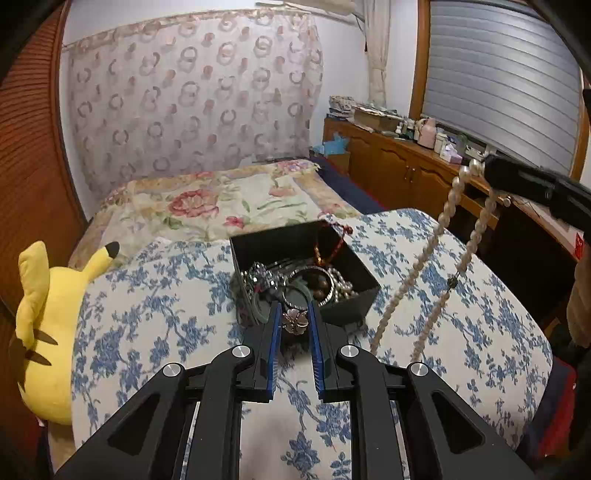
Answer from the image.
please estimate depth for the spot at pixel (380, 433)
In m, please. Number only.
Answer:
0.042
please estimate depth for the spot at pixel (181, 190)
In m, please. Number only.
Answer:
1.096
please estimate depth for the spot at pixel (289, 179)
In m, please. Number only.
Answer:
1.228
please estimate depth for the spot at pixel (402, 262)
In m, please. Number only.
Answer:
0.329
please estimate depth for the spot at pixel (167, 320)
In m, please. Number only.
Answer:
0.228
